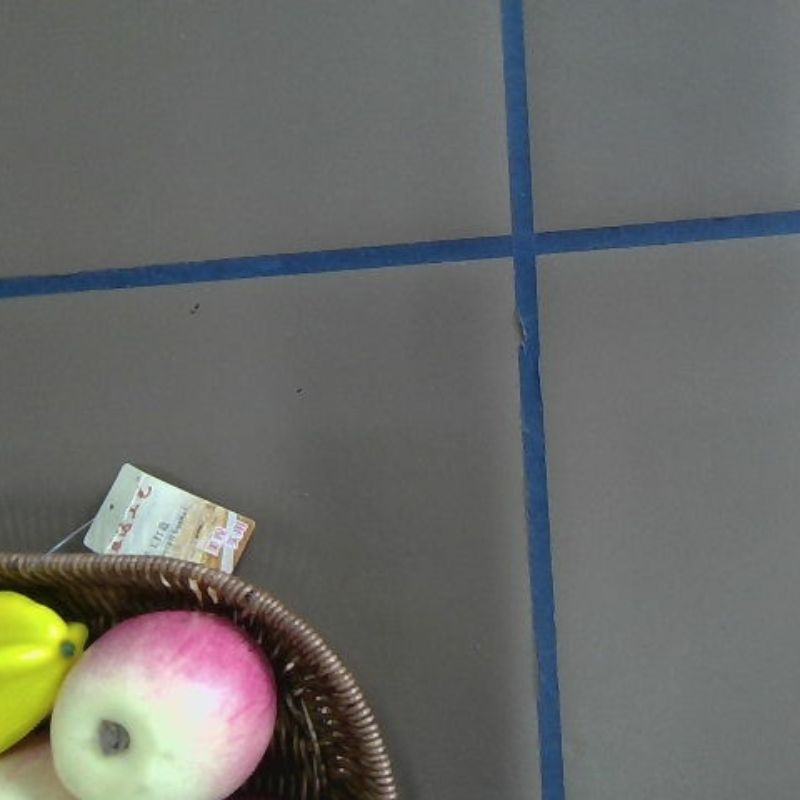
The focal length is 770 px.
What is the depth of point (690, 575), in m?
0.343
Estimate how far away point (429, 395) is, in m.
0.356
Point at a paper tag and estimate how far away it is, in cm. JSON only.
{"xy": [167, 519], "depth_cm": 36.0}
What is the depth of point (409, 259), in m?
0.358
